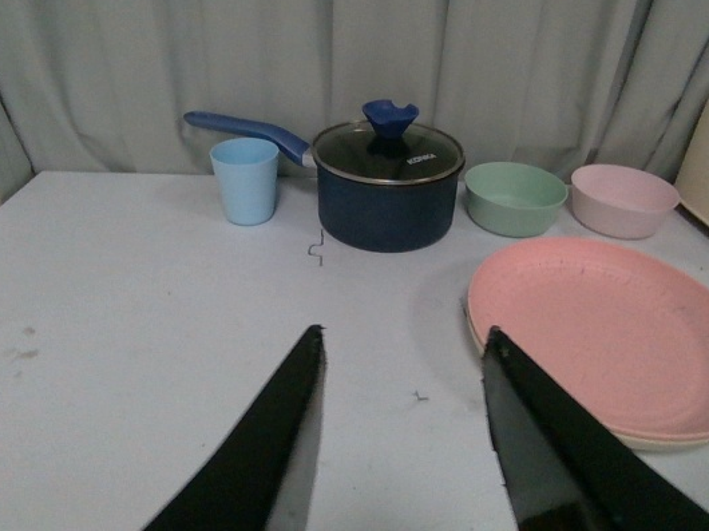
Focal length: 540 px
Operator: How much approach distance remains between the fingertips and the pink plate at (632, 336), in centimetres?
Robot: ~27.3 centimetres
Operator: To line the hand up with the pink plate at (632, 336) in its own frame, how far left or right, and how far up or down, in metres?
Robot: Right: 0.243 metres and down: 0.253 metres
